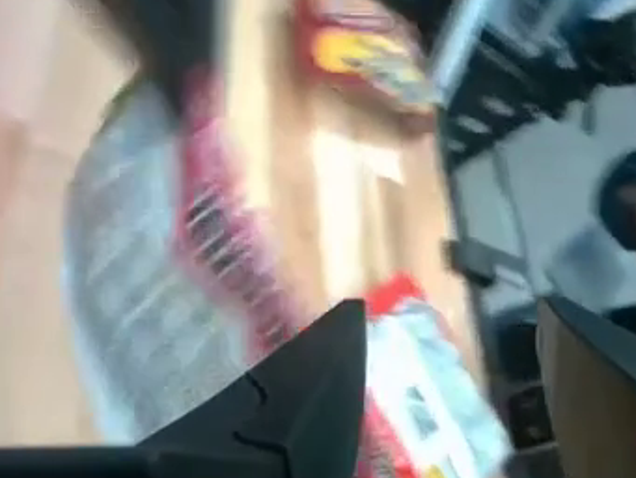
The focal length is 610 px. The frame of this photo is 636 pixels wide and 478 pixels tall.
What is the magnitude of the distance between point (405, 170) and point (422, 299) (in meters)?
0.135

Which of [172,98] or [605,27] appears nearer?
[172,98]

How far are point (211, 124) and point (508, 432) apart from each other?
33.5 cm

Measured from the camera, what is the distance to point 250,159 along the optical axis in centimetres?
39.4

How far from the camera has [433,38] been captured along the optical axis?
61.1 cm

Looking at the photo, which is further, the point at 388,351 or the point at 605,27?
the point at 605,27

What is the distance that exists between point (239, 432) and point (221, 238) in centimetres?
9.7

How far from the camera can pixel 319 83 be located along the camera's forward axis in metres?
0.477

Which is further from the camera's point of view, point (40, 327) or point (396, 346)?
point (396, 346)

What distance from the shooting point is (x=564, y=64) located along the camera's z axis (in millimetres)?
730

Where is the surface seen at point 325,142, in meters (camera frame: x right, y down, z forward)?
(0.007, -0.071, 0.448)

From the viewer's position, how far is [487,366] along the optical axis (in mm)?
448

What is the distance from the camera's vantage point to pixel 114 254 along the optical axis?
17.1 centimetres

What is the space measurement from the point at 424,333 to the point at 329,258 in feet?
0.255

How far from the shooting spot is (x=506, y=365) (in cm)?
46.2

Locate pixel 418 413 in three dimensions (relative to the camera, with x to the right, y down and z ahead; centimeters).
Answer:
(5.6, 9.7, 33.3)

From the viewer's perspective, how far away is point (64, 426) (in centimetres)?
26.0
